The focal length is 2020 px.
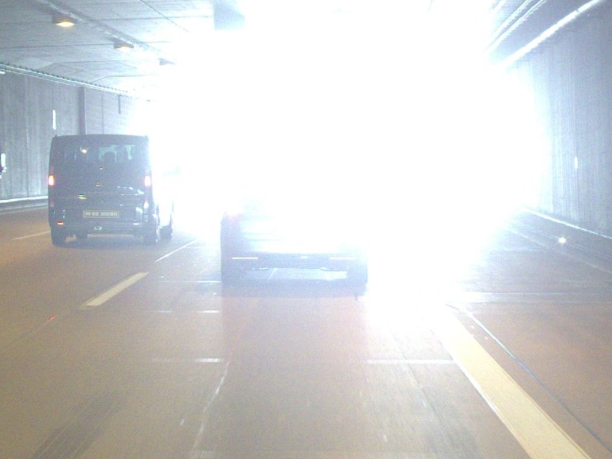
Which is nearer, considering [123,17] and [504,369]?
[504,369]

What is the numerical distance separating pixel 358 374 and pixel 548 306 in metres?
7.20

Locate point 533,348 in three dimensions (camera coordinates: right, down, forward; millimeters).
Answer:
(1893, 986, 16895)

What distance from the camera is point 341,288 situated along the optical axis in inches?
973

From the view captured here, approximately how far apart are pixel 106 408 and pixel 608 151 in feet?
86.0

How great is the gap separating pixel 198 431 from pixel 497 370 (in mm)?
4063

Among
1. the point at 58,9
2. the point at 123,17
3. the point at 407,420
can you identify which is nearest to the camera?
the point at 407,420

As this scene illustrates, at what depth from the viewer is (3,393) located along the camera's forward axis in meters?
13.3

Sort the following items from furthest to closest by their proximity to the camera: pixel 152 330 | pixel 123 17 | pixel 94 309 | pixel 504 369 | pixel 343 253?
pixel 123 17
pixel 343 253
pixel 94 309
pixel 152 330
pixel 504 369

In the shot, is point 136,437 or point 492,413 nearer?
point 136,437

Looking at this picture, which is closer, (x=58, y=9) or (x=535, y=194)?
(x=58, y=9)

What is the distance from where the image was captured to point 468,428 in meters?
11.8

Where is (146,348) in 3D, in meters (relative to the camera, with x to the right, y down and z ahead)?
(-1.31, 0.97, 16.55)

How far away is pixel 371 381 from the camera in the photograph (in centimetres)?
1428

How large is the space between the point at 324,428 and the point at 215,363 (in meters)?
3.88

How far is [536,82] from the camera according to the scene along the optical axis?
56.3 metres

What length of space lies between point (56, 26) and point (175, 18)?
10.8 ft

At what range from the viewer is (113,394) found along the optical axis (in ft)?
44.0

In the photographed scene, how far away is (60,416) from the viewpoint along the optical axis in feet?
40.1

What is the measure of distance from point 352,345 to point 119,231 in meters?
17.4

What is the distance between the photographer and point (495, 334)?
18.4 m

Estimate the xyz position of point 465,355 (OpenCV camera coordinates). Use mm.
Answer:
(1272, 999, 16127)

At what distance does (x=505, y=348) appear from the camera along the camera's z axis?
1701 cm
